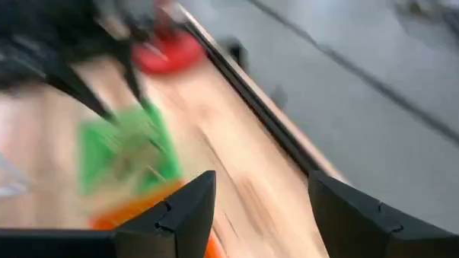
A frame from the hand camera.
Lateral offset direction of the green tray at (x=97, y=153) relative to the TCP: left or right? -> Left.
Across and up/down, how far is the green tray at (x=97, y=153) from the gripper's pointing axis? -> 0.220 metres left; 0.093 metres down.
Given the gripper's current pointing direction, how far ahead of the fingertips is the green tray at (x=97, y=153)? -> About 0.236 metres.
